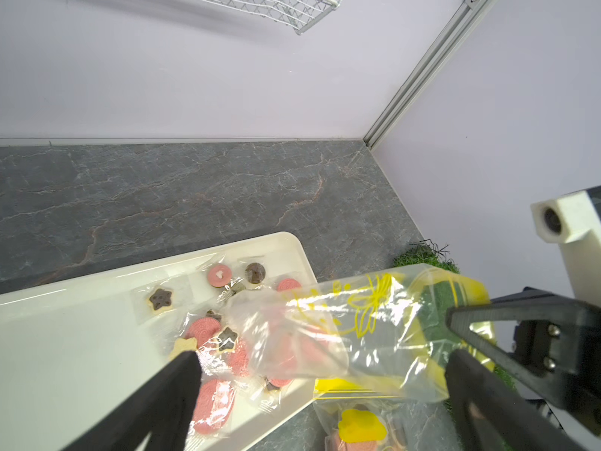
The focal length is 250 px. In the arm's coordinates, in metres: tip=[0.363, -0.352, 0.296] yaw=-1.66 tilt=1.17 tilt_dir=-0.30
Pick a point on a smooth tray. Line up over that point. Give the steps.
Smooth tray: at (52, 332)
Spot straight below the gripper: (212, 408)
Offset right in the picture ≈ -0.169 m
Offset up in the picture ≈ 0.055 m
Picture right, in the arm's axes = (cos(yaw), sin(yaw)) = (cos(-1.66), sin(-1.66)) = (-0.089, -0.996)
Picture up, in the arm's axes = (-sin(yaw), cos(yaw)) = (0.996, -0.089)
Move = offset right × picture right + offset up × picture up = -0.169 × (-0.089, -0.996) + 0.055 × (0.996, -0.089) = (0.070, 0.163) m
New position = tip + move = (0.363, -0.352) + (0.070, 0.163) = (0.433, -0.189) m
Distance to move = √(0.070² + 0.163²) = 0.177 m
Lined up to begin with (within 0.02 m)? 0.177 ≥ 0.02, so no
